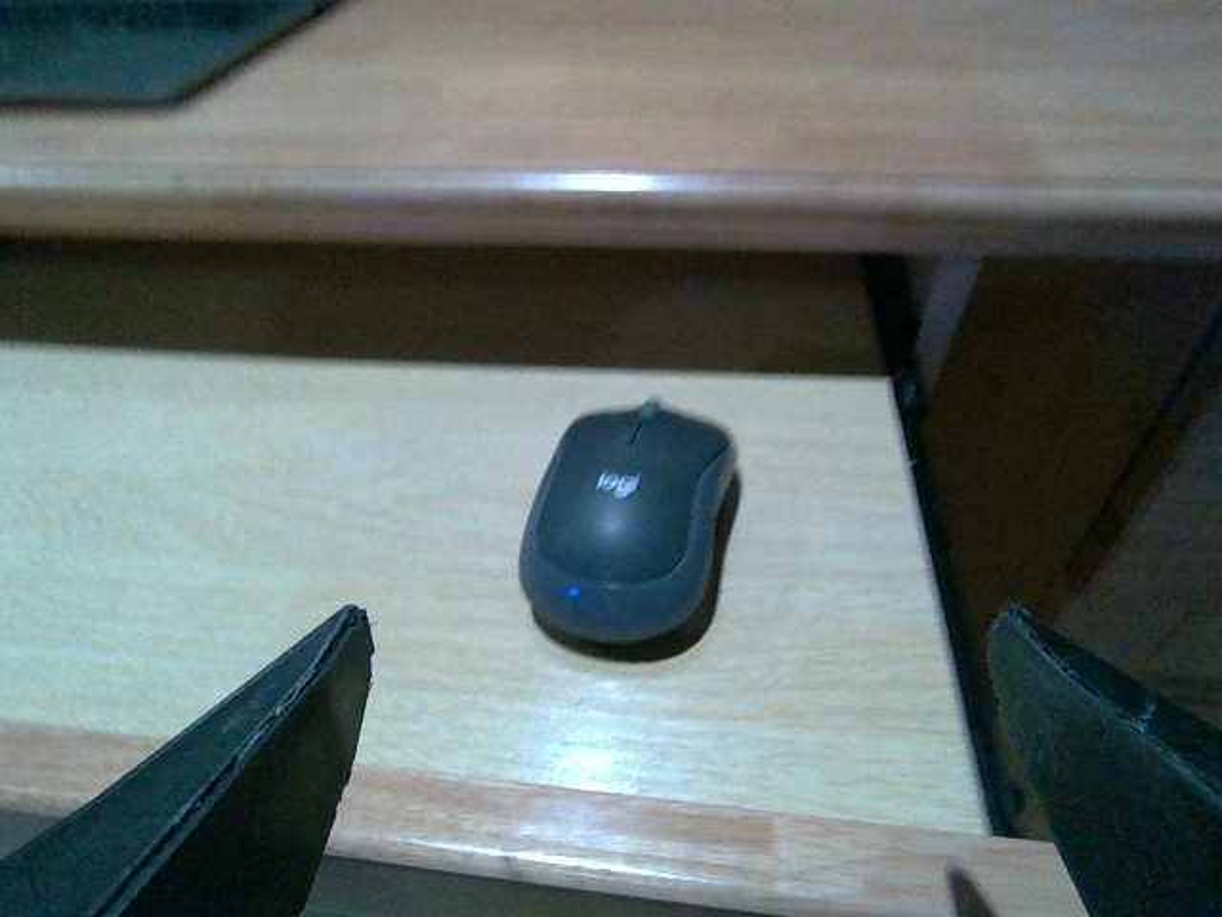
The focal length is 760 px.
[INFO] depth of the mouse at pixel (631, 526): 22 centimetres
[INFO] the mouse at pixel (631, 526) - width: 6 centimetres
